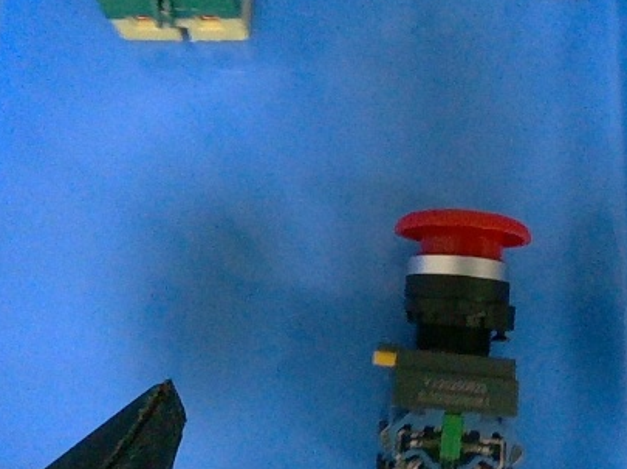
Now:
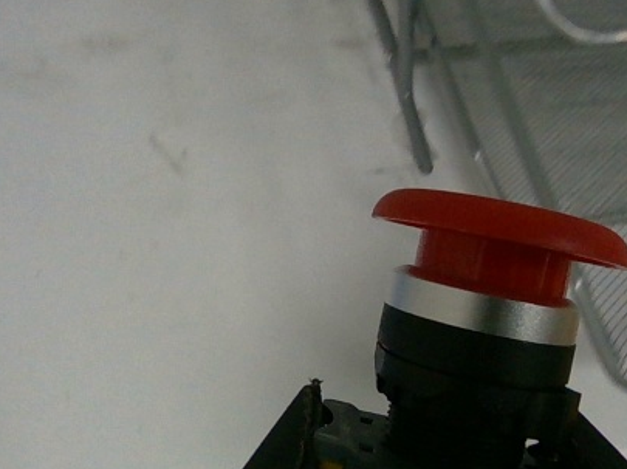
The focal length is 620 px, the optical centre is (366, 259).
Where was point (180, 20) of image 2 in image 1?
out of view
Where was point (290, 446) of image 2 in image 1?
on the gripper
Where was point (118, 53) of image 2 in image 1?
out of view
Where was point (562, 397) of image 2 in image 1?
on the gripper
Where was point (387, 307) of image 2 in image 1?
on the gripper
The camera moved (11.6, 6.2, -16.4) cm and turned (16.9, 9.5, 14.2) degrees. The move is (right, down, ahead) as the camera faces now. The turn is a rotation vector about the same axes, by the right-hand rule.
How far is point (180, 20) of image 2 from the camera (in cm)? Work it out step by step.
In image 1: out of view, so can't triangulate
Estimated depth ≈ 45.3 cm
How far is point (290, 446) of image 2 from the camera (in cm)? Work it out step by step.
In image 1: it moves with the camera, so can't triangulate
Estimated depth ≈ 8.2 cm
